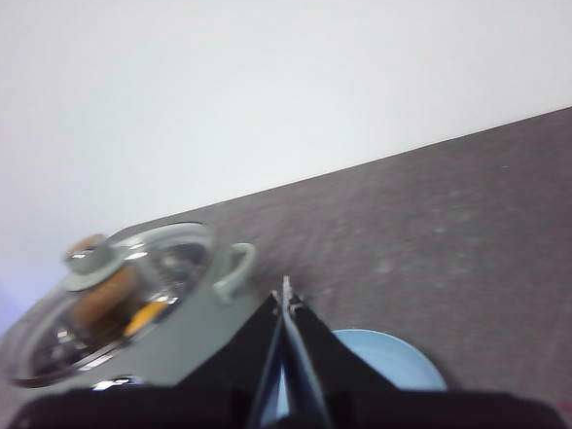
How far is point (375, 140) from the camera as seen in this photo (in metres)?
0.794

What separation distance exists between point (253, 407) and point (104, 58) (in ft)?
3.081

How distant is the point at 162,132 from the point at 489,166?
63.9 centimetres

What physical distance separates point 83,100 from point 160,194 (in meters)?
0.256

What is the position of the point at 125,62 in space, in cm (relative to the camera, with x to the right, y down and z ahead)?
(-31.6, -29.8, 86.7)

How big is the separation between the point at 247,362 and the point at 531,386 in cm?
32.0

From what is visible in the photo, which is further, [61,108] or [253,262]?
[61,108]

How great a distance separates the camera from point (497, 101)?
694mm

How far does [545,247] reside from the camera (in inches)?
17.34

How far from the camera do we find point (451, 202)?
1.907 feet

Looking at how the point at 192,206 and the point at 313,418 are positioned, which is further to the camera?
the point at 192,206

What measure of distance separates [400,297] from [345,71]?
429 millimetres

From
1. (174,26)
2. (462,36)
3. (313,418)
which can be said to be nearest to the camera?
(313,418)

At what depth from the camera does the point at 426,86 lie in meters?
0.714

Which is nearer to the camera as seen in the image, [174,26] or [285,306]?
[285,306]

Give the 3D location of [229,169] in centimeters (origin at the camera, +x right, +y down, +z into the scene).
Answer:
(-12.1, -9.5, 93.1)

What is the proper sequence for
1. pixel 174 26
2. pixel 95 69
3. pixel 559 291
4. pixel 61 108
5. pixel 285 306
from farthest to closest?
pixel 61 108 > pixel 95 69 > pixel 174 26 > pixel 559 291 > pixel 285 306

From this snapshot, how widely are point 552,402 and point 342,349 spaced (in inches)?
11.67

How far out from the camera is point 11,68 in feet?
3.155

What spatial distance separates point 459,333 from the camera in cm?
39.5

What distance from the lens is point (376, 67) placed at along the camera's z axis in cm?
72.3

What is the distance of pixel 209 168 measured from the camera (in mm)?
947

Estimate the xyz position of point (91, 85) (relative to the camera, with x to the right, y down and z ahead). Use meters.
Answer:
(-0.405, -0.270, 0.921)
